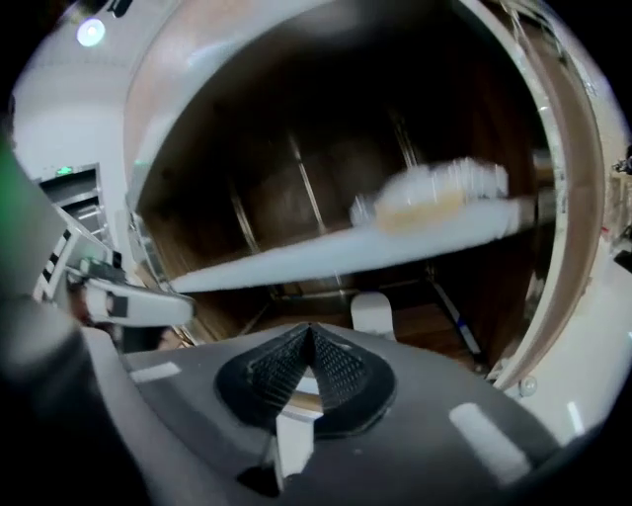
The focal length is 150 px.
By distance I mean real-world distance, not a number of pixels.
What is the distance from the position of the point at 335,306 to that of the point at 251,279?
471mm

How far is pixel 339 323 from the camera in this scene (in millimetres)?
503

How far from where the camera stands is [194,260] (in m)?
0.427

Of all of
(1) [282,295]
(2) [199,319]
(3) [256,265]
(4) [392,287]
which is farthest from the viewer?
(1) [282,295]

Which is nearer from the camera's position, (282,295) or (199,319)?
(199,319)

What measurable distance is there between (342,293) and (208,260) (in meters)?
0.548

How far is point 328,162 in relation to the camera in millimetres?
471

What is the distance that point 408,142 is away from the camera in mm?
368

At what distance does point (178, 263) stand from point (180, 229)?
112 millimetres

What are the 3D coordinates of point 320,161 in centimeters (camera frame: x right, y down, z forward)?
(2.4, -31.5, 47.6)

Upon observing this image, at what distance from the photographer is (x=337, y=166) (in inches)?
18.47

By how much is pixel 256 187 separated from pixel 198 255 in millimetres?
350

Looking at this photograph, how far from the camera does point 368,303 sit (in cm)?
41.5

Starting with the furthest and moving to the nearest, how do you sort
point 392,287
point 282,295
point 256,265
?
point 282,295, point 392,287, point 256,265

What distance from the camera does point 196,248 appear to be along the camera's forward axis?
441 millimetres

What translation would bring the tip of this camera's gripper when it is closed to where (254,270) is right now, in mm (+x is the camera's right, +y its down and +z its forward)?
(-67, -30, 72)

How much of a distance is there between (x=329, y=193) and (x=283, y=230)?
0.781ft

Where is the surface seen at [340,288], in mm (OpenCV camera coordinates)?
(116, 159, 635)

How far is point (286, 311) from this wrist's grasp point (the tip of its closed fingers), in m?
0.589

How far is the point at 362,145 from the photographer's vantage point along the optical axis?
1.381 ft

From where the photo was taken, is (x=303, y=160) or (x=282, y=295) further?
(x=282, y=295)

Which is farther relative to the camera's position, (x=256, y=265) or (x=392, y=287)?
(x=392, y=287)

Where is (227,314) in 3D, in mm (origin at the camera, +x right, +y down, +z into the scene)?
(-333, 245, 508)

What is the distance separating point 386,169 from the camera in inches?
16.92

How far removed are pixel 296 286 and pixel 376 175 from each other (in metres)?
0.569

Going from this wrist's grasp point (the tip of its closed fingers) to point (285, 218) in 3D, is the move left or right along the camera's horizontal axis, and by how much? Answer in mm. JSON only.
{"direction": "left", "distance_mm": 105}

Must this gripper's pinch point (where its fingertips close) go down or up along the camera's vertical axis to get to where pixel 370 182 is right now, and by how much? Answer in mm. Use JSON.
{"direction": "up", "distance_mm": 286}
